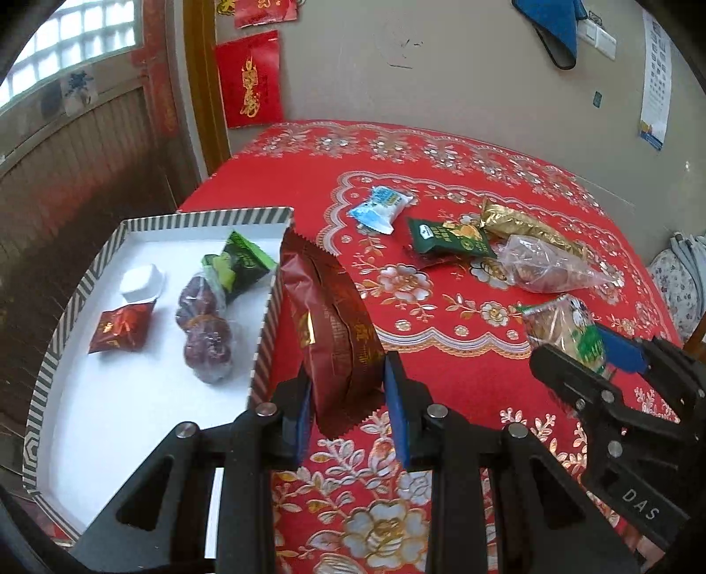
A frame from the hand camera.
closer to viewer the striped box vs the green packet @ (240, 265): striped box
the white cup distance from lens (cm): 20
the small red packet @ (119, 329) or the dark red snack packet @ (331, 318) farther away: small red packet
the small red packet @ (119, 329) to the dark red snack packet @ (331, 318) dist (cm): 19
